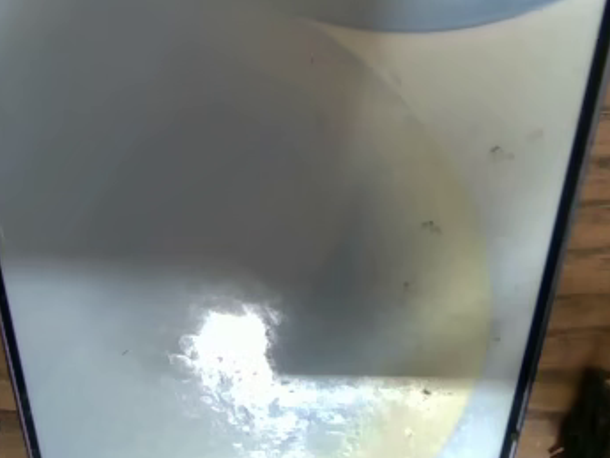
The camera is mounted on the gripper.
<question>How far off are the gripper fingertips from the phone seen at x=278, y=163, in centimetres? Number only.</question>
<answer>4.5</answer>
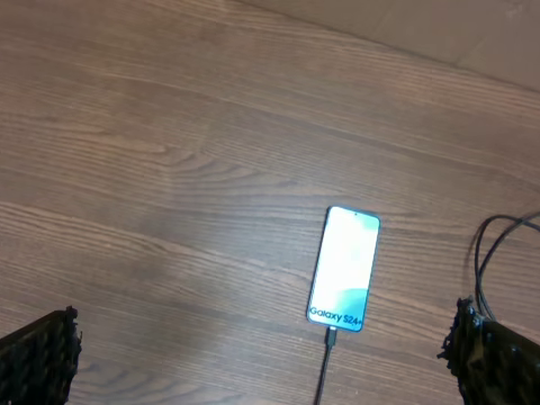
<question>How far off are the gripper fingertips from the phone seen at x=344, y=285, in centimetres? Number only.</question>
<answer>41.5</answer>
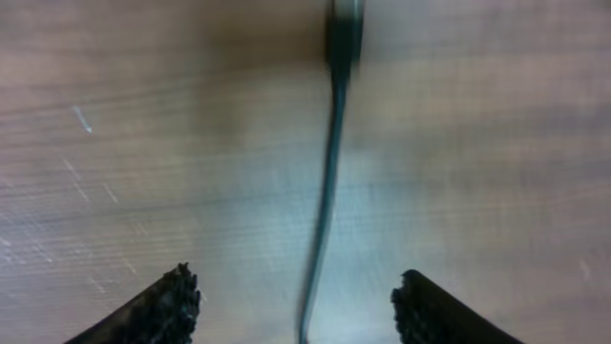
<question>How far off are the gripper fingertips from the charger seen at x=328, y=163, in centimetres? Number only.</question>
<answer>5.2</answer>
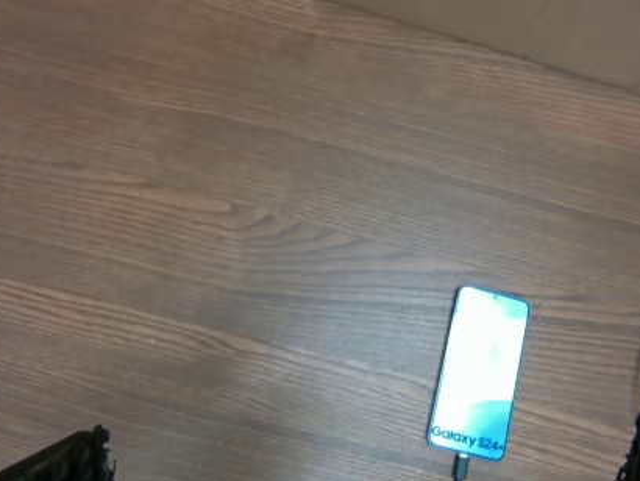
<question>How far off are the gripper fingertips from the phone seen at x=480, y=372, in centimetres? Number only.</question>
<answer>41.6</answer>
